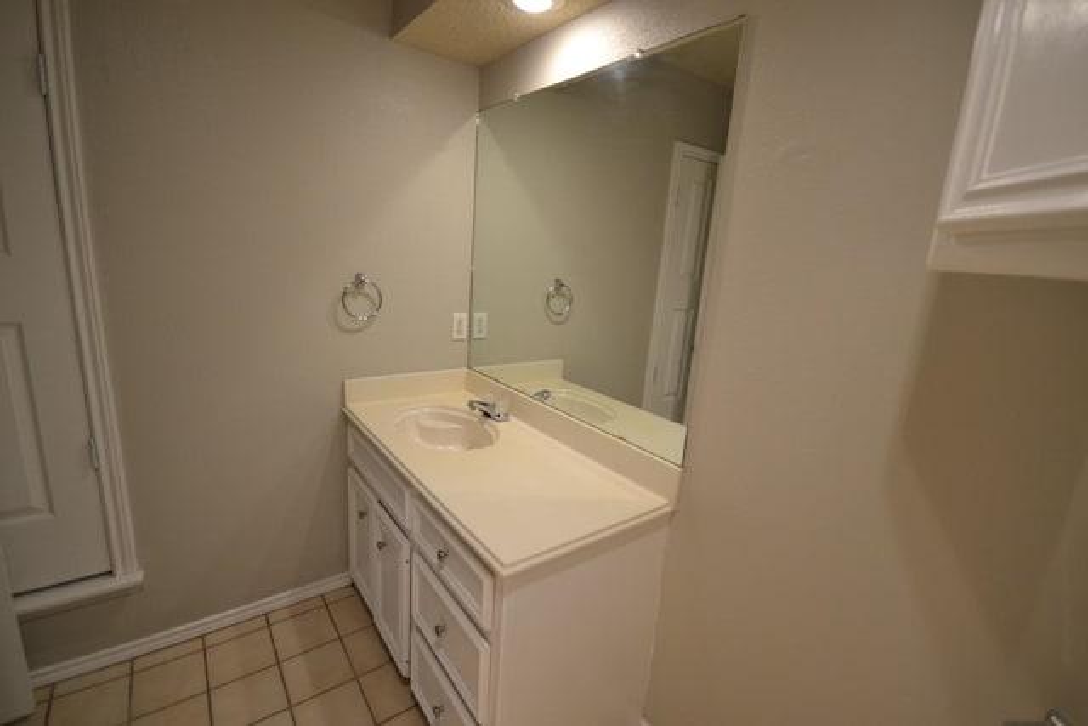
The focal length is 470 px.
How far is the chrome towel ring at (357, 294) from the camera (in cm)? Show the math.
Edge pixels: (376, 282), (347, 318)
Real size ≈ 16.9 cm
Apparent size = √((376 - 347)² + (318 - 282)²) = 46 px
Distance from the camera = focal length × real size / apparent size = 470 × 16.9 / 46 = 172.7 cm
